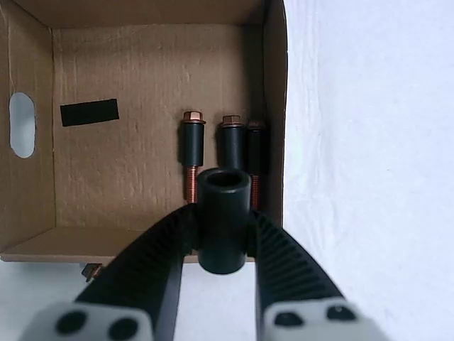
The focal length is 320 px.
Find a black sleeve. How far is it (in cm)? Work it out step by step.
Pixel: (223, 231)
Edge pixels: (222, 274), (225, 168)
Size in pixels = √((225 − 222)² + (274 − 168)²) = 106 px
Physical size ≈ 4.4 cm
Depth = focal length × physical size ÷ size in pixels = 320 × 4.4 ÷ 106 = 13.3 cm
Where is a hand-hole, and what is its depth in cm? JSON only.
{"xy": [20, 125], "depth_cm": 27.1}
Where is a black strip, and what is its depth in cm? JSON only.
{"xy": [88, 111], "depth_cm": 26.4}
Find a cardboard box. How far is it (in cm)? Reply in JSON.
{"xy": [273, 107], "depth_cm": 23.0}
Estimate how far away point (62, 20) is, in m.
0.248
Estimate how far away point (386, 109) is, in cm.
25.6
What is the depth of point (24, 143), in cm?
27.2
